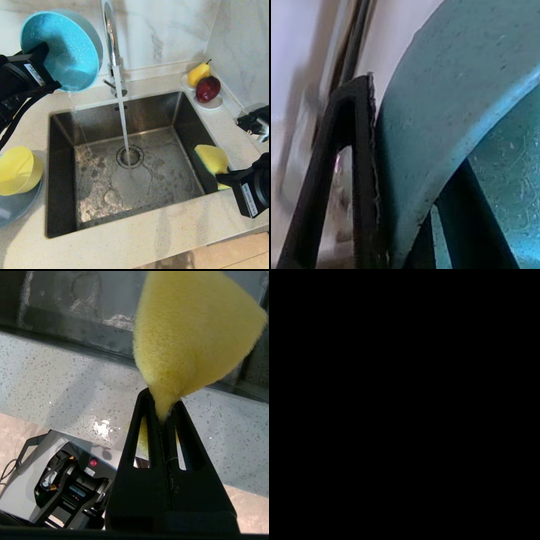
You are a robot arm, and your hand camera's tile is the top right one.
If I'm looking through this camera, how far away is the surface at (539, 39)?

It's roughly 0.081 m from the lens.

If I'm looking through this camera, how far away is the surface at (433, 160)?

It's roughly 0.087 m from the lens.

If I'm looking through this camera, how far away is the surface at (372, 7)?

It's roughly 0.414 m from the lens.

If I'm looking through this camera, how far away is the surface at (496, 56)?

It's roughly 0.087 m from the lens.

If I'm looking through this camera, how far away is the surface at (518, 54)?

It's roughly 0.083 m from the lens.

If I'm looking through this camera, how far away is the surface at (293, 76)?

It's roughly 0.492 m from the lens.

